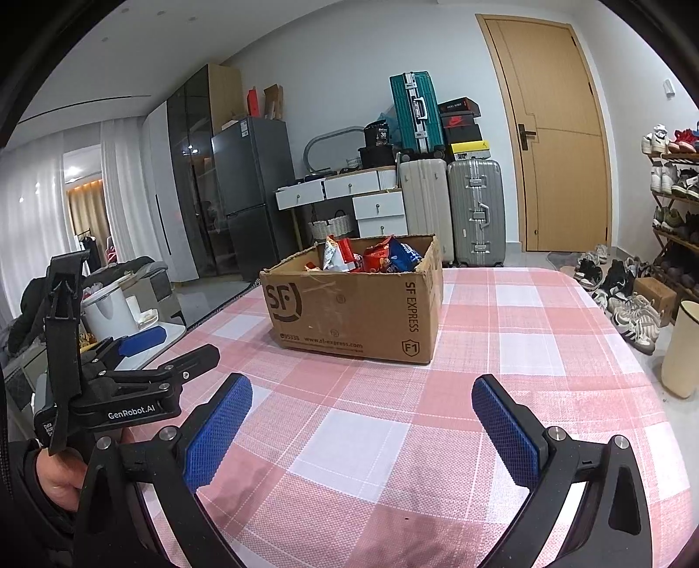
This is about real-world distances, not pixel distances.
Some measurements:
the spot at pixel column 278, row 382 distance from the spot at pixel column 483, row 109: 249cm
the spot at pixel column 368, row 235 distance from the spot at pixel column 323, row 325: 172cm
the spot at pixel column 425, row 126 distance from the spot at pixel column 544, row 125: 122cm
viewer distance to the spot at pixel column 368, row 235: 194cm
the spot at pixel column 423, row 312 observed depth: 25cm
the spot at pixel column 425, row 126 observed depth: 152cm
